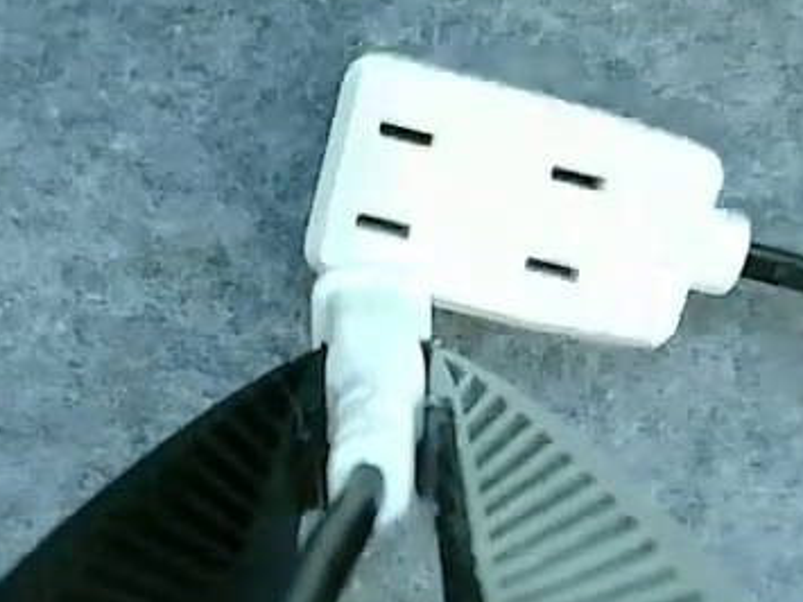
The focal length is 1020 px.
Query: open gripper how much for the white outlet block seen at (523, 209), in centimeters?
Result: 3.1 centimeters
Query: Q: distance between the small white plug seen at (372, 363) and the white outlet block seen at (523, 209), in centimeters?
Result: 3.1 centimeters
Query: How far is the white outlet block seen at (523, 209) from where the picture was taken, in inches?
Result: 5.4 inches
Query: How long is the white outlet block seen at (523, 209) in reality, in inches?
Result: 2.4 inches
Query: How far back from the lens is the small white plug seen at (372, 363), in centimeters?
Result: 12.4 centimeters
